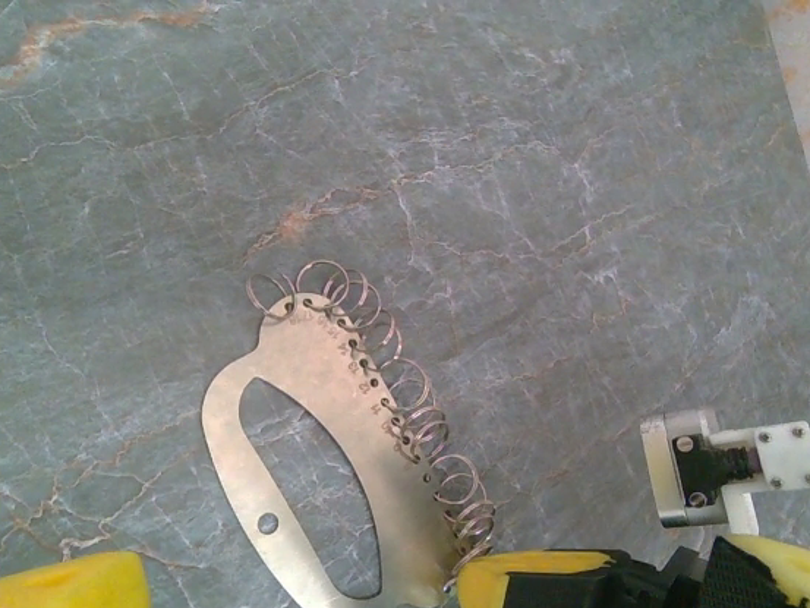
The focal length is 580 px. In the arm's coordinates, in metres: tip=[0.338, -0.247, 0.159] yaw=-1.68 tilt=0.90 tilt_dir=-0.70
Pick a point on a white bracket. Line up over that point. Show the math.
White bracket: at (716, 468)
Where the gripper would land: (202, 533)
Gap right in the picture ≈ 0.129 m
Gap up in the picture ≈ 0.020 m
Picture right, in the arm's axes = (cos(yaw), sin(yaw)) = (cos(-1.68), sin(-1.68)) = (-0.109, -0.994)
Picture up, in the arm's axes = (-sin(yaw), cos(yaw)) = (0.994, -0.109)
Move = gap right × picture right + gap up × picture up = 0.129 × (-0.109, -0.994) + 0.020 × (0.994, -0.109) = (0.006, -0.130) m
Goal = tip + move = (0.338, -0.247) + (0.006, -0.130) = (0.344, -0.377) m
Length of the move = √(0.006² + (-0.130)²) = 0.130 m
Lined up before moving (within 0.02 m)? 0.130 ≥ 0.02, so no
